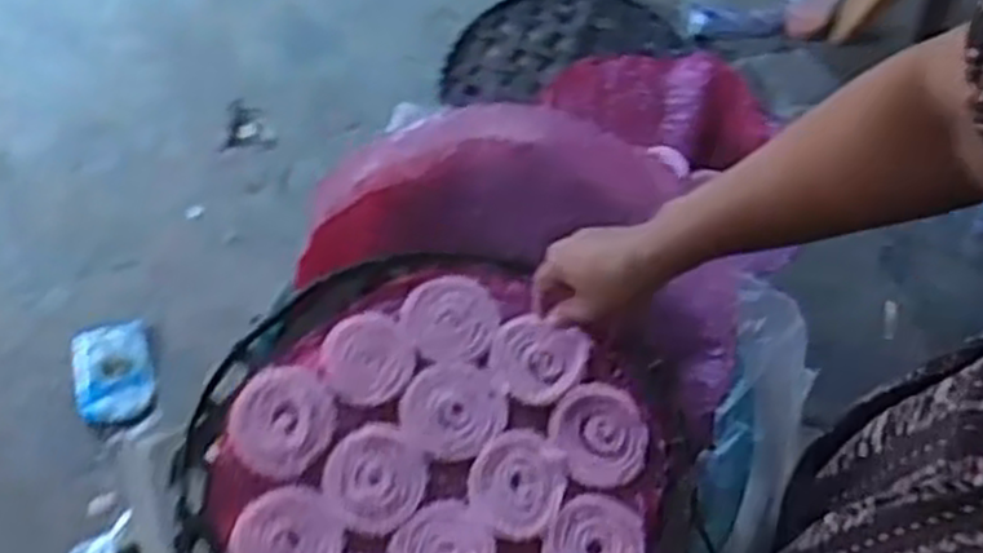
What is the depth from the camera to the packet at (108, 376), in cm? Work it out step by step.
Edges: (113, 323), (113, 431)
Actual size parallel to the image plane ≈ 15.1 cm
Size in pixels = 431 - 323 = 108 px
Focal length ≈ 990 px
Depth = focal length · actual size / size in pixels = 990 · 15.1 / 108 = 138.4 cm
